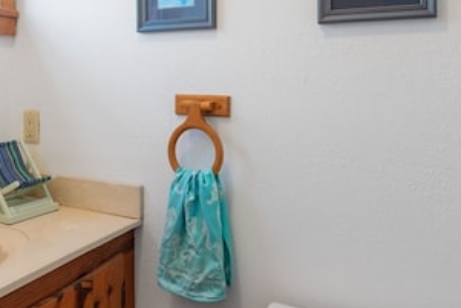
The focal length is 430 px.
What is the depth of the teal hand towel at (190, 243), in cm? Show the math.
Opposite edges: (207, 169), (190, 300)
Real span ≈ 36.7 cm
Span in the image = √((207 − 190)² + (300 − 169)²) = 132 px
Depth = focal length × real span ÷ span in the image = 430 × 36.7 ÷ 132 = 119.6 cm
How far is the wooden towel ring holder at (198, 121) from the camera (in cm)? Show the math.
Opposite edges: (214, 95), (214, 174)
Real span ≈ 22.3 cm
Span in the image = 174 − 95 = 79 px
Depth = focal length × real span ÷ span in the image = 430 × 22.3 ÷ 79 = 121.4 cm
